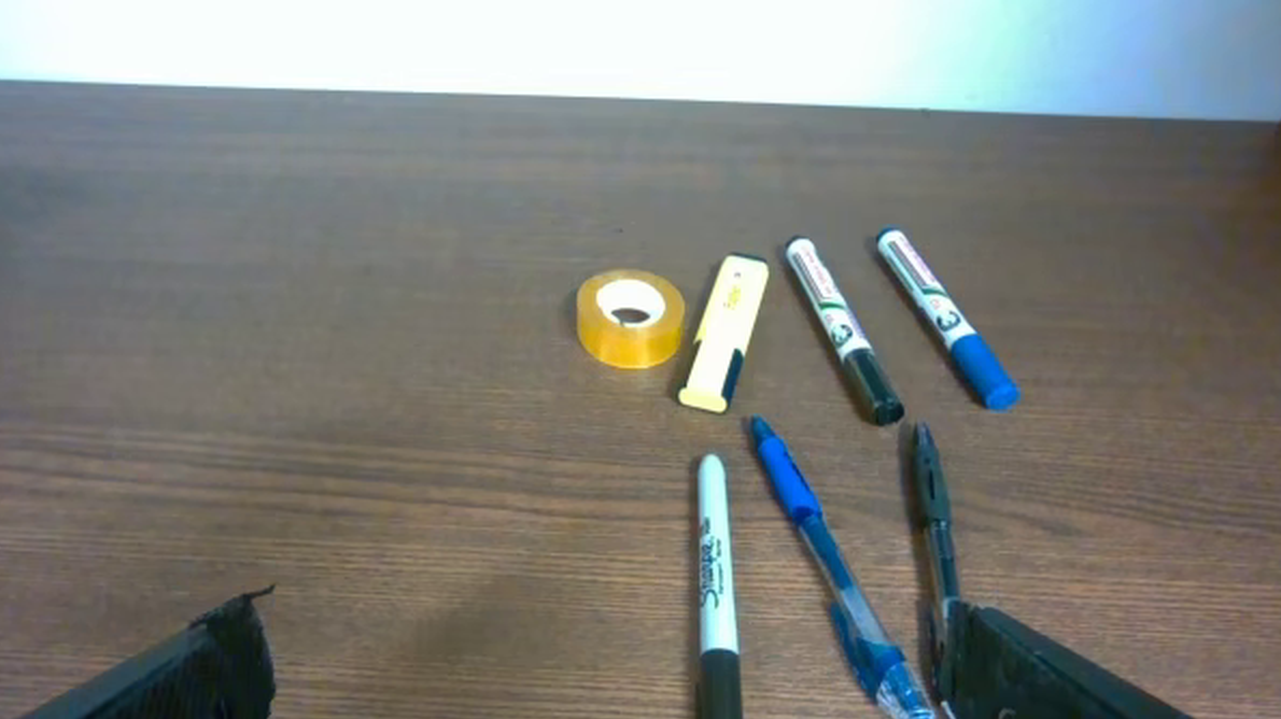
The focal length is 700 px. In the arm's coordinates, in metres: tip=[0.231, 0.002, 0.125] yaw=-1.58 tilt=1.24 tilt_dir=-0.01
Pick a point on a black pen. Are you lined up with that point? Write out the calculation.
Black pen: pixel (928, 509)
Going straight down, the gripper lands: below the image
Offset right in the image ≈ 0.126 m
Offset up in the image ≈ 0.121 m
Image right, in the arm's axes = (cos(yaw), sin(yaw)) = (cos(-1.58), sin(-1.58)) = (-0.009, -1.000)
Image up, in the arm's axes = (-sin(yaw), cos(yaw)) = (1.000, -0.009)
Move = offset right * image right + offset up * image up = 0.126 * (-0.009, -1.000) + 0.121 * (1.000, -0.009) = (0.120, -0.127) m
Target = tip + move = (0.231, 0.002) + (0.120, -0.127) = (0.351, -0.125) m
Length of the move = sqrt(0.120^2 + (-0.127)^2) = 0.175 m
Lined up (within 0.02 m)? 0.175 >= 0.02, so no
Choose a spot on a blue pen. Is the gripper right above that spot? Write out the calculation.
Blue pen: pixel (836, 582)
Going straight down, the gripper lands: below the image
Offset right in the image ≈ 0.082 m
Offset up in the image ≈ 0.090 m
Image right, in the arm's axes = (cos(yaw), sin(yaw)) = (cos(-1.58), sin(-1.58)) = (-0.009, -1.000)
Image up, in the arm's axes = (-sin(yaw), cos(yaw)) = (1.000, -0.009)
Move = offset right * image right + offset up * image up = 0.082 * (-0.009, -1.000) + 0.090 * (1.000, -0.009) = (0.089, -0.083) m
Target = tip + move = (0.231, 0.002) + (0.089, -0.083) = (0.320, -0.081) m
Length of the move = sqrt(0.089^2 + (-0.083)^2) = 0.122 m
Lined up (within 0.02 m)? 0.122 >= 0.02, so no
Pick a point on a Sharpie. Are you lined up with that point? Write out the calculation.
Sharpie: pixel (715, 605)
Going straight down, the gripper lands: below the image
Offset right in the image ≈ 0.037 m
Offset up in the image ≈ 0.076 m
Image right, in the arm's axes = (cos(yaw), sin(yaw)) = (cos(-1.58), sin(-1.58)) = (-0.009, -1.000)
Image up, in the arm's axes = (-sin(yaw), cos(yaw)) = (1.000, -0.009)
Move = offset right * image right + offset up * image up = 0.037 * (-0.009, -1.000) + 0.076 * (1.000, -0.009) = (0.076, -0.038) m
Target = tip + move = (0.231, 0.002) + (0.076, -0.038) = (0.307, -0.036) m
Length of the move = sqrt(0.076^2 + (-0.038)^2) = 0.085 m
Lined up (within 0.02 m)? 0.085 >= 0.02, so no
